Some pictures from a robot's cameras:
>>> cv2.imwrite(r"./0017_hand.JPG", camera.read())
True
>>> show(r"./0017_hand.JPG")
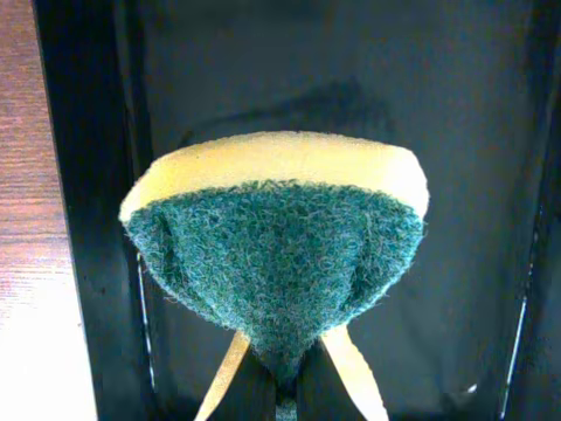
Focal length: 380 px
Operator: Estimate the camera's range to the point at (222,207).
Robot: 2.4 inches
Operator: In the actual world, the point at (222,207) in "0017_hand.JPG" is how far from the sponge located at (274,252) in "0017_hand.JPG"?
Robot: 0.5 inches
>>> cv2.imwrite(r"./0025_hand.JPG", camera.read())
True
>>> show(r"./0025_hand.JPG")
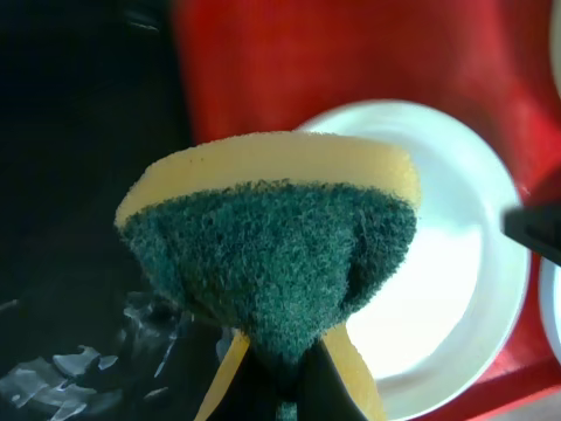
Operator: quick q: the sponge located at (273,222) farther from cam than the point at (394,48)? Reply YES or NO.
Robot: NO
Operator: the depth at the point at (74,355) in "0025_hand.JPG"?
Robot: 7.9 inches
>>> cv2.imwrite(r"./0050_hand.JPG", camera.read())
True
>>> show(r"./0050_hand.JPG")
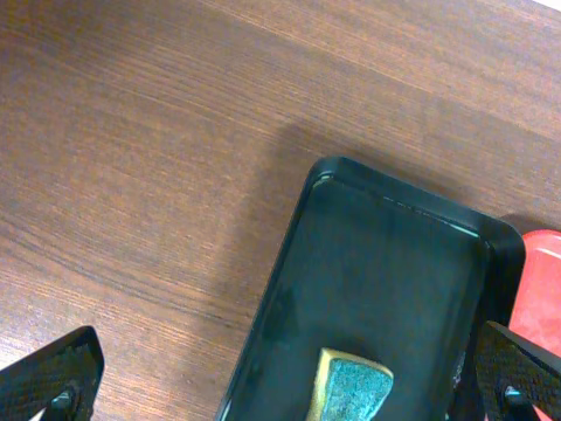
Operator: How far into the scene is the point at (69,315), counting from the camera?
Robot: 12.0 inches
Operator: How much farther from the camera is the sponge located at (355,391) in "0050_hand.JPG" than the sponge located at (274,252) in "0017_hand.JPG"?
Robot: 8.5 inches
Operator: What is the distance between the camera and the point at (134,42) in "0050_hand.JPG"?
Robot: 13.9 inches
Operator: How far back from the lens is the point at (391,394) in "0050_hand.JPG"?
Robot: 12.1 inches
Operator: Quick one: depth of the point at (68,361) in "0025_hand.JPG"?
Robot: 7.9 inches
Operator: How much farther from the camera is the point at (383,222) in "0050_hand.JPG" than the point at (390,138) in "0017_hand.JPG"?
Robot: 7.1 inches
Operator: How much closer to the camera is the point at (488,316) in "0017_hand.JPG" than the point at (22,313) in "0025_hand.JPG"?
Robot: 1.0 inches
